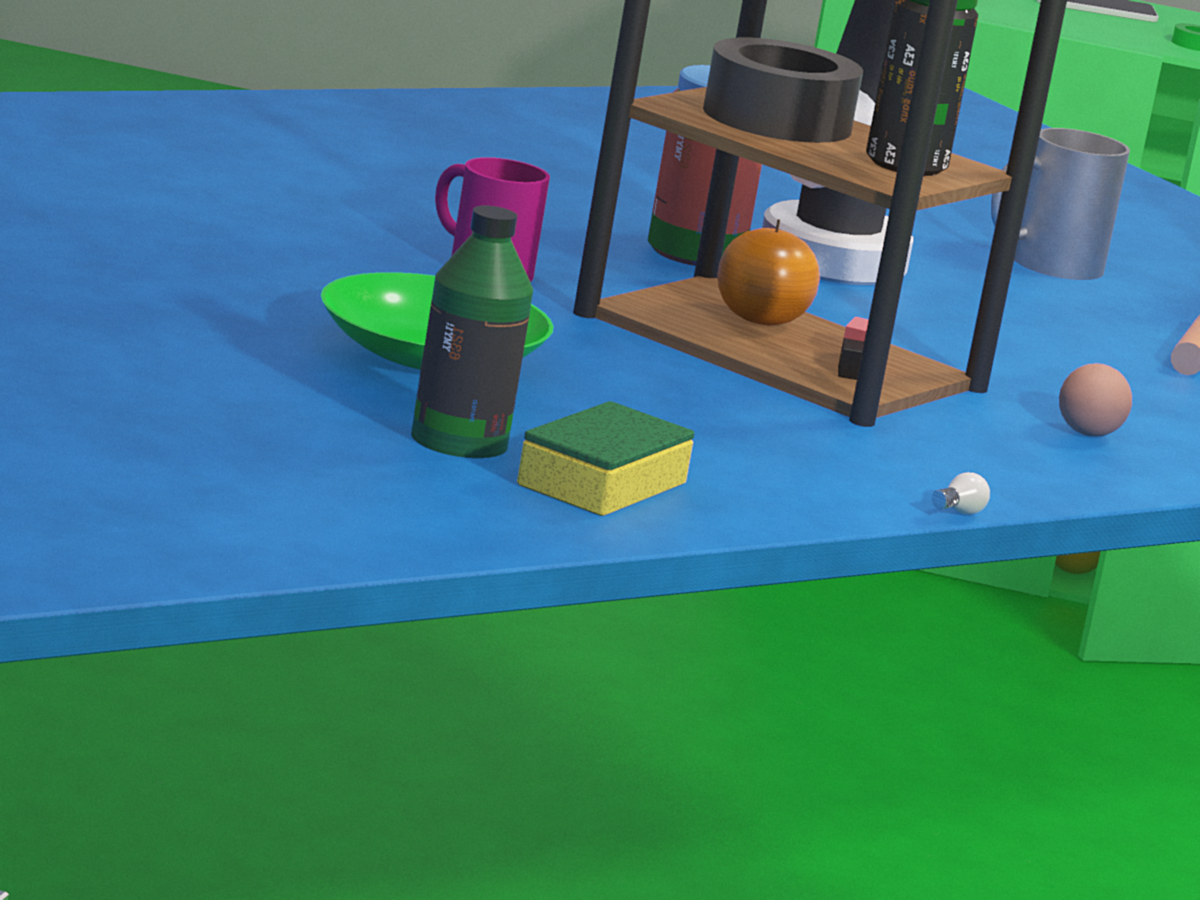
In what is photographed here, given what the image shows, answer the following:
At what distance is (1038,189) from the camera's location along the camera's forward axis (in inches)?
128.34

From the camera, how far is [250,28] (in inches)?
246.65

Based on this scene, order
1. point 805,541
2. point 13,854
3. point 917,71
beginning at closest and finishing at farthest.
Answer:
point 805,541
point 917,71
point 13,854

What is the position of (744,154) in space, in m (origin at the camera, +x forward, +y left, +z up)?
(2.840, -0.106, 0.216)

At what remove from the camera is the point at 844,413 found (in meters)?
2.825

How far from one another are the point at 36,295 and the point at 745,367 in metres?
0.521

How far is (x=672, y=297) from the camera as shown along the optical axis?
2.999 m

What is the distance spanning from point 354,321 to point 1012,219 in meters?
0.495

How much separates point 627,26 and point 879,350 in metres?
0.313

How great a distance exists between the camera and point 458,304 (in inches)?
101.43

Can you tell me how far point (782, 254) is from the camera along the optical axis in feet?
9.619

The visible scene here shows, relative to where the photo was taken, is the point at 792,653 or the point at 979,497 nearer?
the point at 979,497

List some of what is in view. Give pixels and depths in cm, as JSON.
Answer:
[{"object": "sponge", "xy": [605, 458], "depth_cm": 253.6}]

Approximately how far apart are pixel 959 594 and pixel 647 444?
2097 mm

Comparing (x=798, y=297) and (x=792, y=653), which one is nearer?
(x=798, y=297)

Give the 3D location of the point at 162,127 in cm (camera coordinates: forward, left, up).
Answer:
(325.9, 36.7, 27.1)

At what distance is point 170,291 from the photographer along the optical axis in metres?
2.845

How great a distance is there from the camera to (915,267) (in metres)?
3.226
